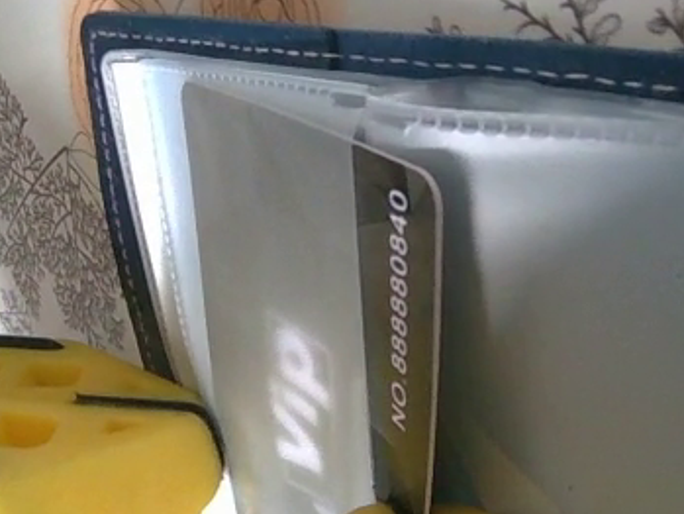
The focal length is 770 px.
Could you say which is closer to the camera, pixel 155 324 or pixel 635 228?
pixel 635 228

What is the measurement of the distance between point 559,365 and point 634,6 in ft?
0.111

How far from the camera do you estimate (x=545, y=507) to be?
0.257 feet

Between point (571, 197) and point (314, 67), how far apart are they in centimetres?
3.8

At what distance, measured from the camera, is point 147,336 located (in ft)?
0.460

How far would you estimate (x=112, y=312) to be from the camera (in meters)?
0.166

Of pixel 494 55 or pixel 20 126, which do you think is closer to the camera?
pixel 494 55

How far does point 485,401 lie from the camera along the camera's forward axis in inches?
3.14

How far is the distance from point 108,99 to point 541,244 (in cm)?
7.6

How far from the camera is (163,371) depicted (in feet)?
0.466

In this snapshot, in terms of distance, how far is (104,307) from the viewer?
0.168 metres

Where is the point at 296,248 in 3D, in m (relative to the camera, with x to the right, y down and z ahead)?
(-0.005, -0.001, 0.093)

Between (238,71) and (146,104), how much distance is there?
21 millimetres

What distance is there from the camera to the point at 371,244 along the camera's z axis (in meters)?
0.080

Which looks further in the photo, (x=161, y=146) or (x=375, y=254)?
(x=161, y=146)

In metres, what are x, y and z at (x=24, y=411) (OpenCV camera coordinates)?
(-0.050, 0.025, 0.126)

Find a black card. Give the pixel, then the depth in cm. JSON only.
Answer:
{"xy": [398, 314], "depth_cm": 8.0}

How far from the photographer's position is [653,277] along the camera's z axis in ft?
0.209
